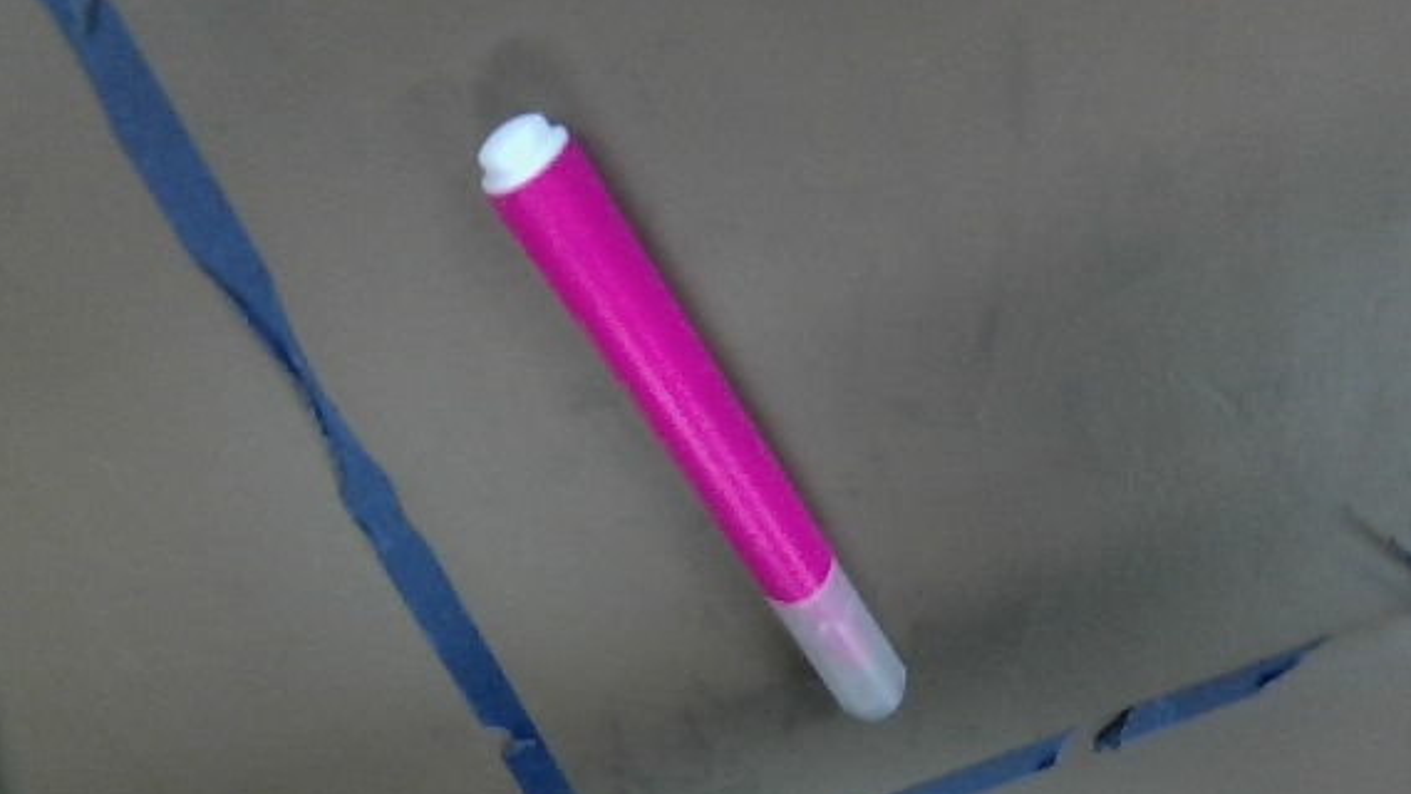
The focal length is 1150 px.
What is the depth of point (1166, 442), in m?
0.223
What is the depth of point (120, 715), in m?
0.227
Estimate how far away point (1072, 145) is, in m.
0.190
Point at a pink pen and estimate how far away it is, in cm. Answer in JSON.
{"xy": [551, 202], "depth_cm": 17.2}
